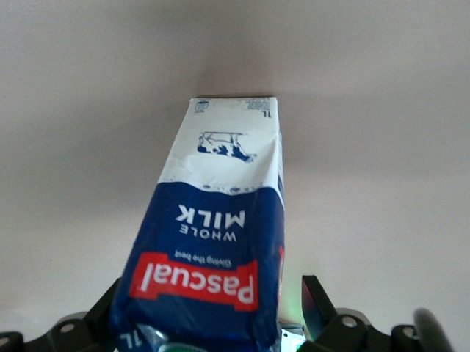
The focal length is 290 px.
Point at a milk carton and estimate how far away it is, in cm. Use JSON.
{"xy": [221, 250], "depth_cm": 13.1}
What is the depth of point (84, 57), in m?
0.229
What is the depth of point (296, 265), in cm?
39.3
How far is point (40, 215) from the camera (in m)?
0.364
